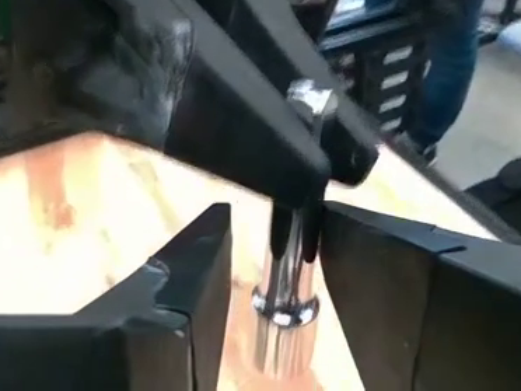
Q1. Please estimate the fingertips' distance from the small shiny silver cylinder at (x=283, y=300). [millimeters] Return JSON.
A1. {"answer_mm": 18}

